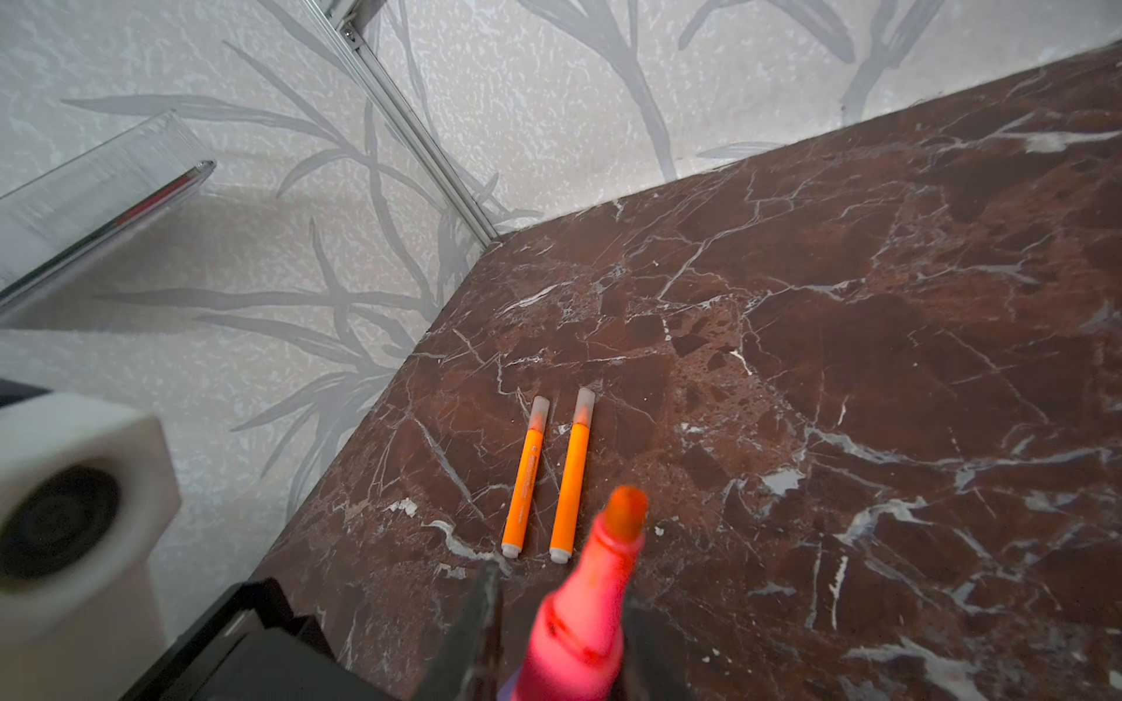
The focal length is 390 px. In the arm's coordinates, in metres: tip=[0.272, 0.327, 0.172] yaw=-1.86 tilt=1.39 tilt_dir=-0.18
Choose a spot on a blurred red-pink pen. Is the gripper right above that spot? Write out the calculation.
Blurred red-pink pen: at (582, 613)
Going straight down, the gripper lands: below the picture
Gap right in the picture ≈ 0.021 m
Gap up in the picture ≈ -0.018 m, after correcting for the viewing angle (in raw pixels, the point is above the landing spot)
Picture right, in the arm's axes = (cos(yaw), sin(yaw)) = (cos(-1.86), sin(-1.86)) = (-0.285, -0.958)
Picture up, in the arm's axes = (-sin(yaw), cos(yaw)) = (0.958, -0.285)
Move = gap right × picture right + gap up × picture up = 0.021 × (-0.285, -0.958) + (-0.018) × (0.958, -0.285) = (-0.023, -0.015) m
New position = tip + move = (0.272, 0.327) + (-0.023, -0.015) = (0.249, 0.312) m
Length of the move = √((-0.023)² + (-0.015)²) = 0.027 m
Lined up (within 0.02 m)? 0.027 ≥ 0.02, so no
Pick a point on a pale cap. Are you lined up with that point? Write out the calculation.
Pale cap: at (539, 412)
Going straight down, the gripper lands: below the picture
Gap right in the picture ≈ -0.095 m
Gap up in the picture ≈ 0.213 m
Picture right, in the arm's axes = (cos(yaw), sin(yaw)) = (cos(-1.86), sin(-1.86)) = (-0.285, -0.958)
Picture up, in the arm's axes = (-sin(yaw), cos(yaw)) = (0.958, -0.285)
Move = gap right × picture right + gap up × picture up = -0.095 × (-0.285, -0.958) + 0.213 × (0.958, -0.285) = (0.231, 0.030) m
New position = tip + move = (0.272, 0.327) + (0.231, 0.030) = (0.503, 0.357) m
Length of the move = √(0.231² + 0.030²) = 0.233 m
Lined up (within 0.02 m)? 0.233 ≥ 0.02, so no
